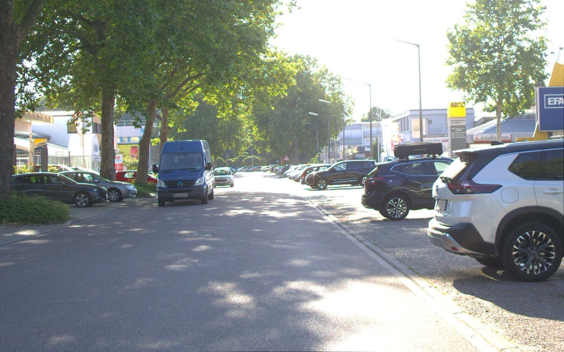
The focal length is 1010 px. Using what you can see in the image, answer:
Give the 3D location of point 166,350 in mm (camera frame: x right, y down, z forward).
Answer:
(-852, 1327, 7561)

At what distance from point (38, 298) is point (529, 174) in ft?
19.5

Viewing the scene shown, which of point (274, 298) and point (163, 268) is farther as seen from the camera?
point (163, 268)

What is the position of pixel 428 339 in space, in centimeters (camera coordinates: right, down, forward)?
(121, 135, 819)

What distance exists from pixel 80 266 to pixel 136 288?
3.21 m

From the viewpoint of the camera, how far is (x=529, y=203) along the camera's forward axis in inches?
476

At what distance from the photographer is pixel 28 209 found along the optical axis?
28916 mm

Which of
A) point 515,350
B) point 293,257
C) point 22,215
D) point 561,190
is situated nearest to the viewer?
point 515,350

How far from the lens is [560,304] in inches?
396

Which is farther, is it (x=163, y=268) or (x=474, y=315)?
(x=163, y=268)

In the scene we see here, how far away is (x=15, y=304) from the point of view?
10.1m

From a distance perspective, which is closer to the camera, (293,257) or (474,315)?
(474,315)

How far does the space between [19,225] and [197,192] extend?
43.7 ft

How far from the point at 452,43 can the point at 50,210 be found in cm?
4908

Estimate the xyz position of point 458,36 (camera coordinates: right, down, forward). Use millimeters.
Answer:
(12766, -9651, 71896)

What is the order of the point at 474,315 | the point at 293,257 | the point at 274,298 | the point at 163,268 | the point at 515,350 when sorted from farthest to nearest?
the point at 293,257
the point at 163,268
the point at 274,298
the point at 474,315
the point at 515,350

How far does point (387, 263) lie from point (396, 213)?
37.0 ft

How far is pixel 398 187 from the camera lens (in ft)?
85.6

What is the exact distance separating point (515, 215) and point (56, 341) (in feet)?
20.4

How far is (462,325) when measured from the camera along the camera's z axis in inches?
351

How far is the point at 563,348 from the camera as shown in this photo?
7.68 m

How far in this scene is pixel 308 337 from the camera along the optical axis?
8.28 metres

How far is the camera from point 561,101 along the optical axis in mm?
52173
